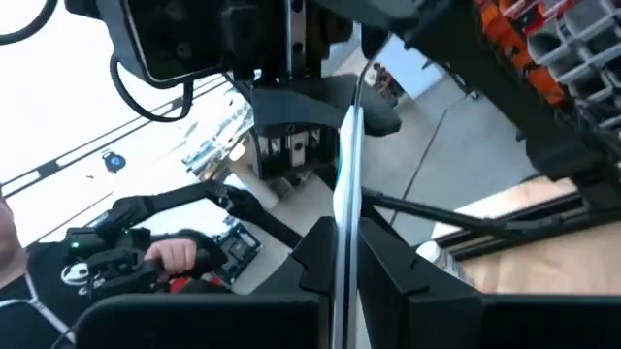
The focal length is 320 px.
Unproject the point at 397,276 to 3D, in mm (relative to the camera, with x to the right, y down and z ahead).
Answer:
(18, 21, 64)

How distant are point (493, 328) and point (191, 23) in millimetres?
181

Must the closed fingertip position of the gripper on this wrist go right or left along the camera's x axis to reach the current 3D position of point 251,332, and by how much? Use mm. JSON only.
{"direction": "left", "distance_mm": 17}

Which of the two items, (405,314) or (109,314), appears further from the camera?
(405,314)

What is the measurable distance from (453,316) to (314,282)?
28 millimetres

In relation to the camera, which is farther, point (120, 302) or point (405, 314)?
point (405, 314)

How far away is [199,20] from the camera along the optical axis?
16.3 centimetres

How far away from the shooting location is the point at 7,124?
2.60 metres

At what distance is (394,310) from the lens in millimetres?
62

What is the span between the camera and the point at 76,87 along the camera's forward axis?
2900 mm

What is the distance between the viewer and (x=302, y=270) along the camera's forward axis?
0.07 m

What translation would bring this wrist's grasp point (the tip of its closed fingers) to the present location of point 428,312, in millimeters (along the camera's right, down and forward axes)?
(8, 3, -61)

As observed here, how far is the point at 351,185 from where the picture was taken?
0.341ft

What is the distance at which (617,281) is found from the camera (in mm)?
329

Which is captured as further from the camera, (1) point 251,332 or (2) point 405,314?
(2) point 405,314

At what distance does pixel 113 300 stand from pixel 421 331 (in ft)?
0.15

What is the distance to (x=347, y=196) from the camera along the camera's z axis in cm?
10.2

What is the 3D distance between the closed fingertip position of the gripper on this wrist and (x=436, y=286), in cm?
5.1

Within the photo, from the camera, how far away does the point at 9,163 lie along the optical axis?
267.1 cm

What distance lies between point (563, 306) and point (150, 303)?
0.04 metres

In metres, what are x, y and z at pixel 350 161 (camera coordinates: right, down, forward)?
(0.014, -0.005, 0.109)

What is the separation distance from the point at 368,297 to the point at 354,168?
43mm

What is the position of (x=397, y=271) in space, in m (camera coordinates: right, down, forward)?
(0.018, 0.020, 0.066)
